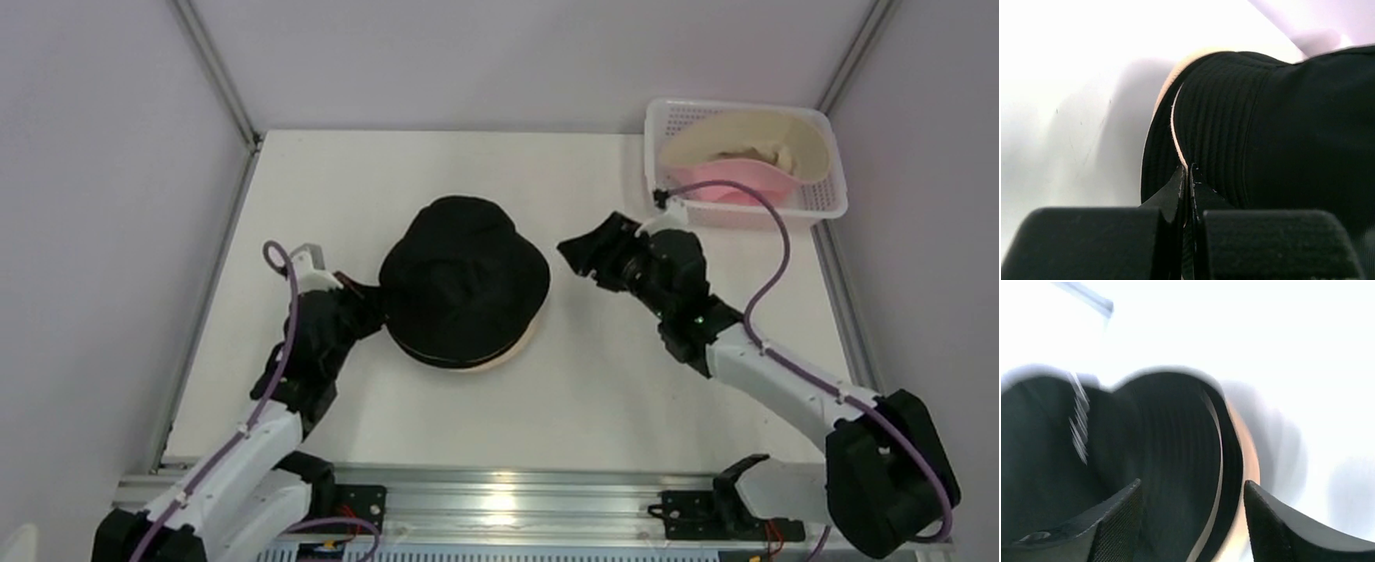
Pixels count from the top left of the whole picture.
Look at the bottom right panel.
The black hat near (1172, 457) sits 0.117 m from the gripper's fingertips.
